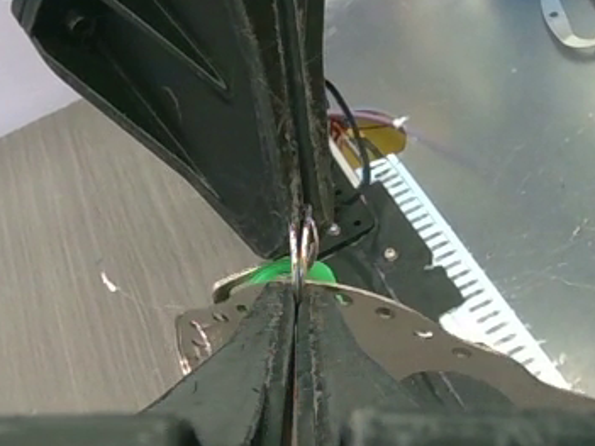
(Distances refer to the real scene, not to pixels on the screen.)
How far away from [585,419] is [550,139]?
2.055 ft

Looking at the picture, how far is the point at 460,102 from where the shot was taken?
0.678 meters

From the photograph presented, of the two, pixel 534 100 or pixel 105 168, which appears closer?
pixel 534 100

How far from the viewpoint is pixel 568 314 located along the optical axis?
519 mm

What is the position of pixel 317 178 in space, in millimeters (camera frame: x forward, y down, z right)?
(157, -9, 4)

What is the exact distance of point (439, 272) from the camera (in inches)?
22.45

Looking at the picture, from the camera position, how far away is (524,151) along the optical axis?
24.45 inches

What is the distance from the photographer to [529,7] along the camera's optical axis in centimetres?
73.5

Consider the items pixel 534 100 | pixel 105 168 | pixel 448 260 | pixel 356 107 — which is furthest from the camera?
pixel 105 168

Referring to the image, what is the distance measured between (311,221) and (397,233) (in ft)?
1.484

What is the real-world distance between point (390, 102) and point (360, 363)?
0.625m

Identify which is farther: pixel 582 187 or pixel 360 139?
pixel 360 139

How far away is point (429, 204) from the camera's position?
61.5cm

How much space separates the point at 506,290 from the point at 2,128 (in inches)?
23.97

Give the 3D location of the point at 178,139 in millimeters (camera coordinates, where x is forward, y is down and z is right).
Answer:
(168, -19, -27)

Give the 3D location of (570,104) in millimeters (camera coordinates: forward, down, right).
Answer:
(641, -105, 241)

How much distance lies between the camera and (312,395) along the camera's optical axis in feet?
0.291

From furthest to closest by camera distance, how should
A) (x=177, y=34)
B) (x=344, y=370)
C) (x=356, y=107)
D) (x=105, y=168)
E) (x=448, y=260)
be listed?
(x=105, y=168)
(x=356, y=107)
(x=448, y=260)
(x=177, y=34)
(x=344, y=370)

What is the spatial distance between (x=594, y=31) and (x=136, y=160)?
0.466 meters

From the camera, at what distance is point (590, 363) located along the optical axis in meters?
0.493

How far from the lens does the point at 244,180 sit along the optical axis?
0.159m

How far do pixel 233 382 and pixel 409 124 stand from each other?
60.9 centimetres
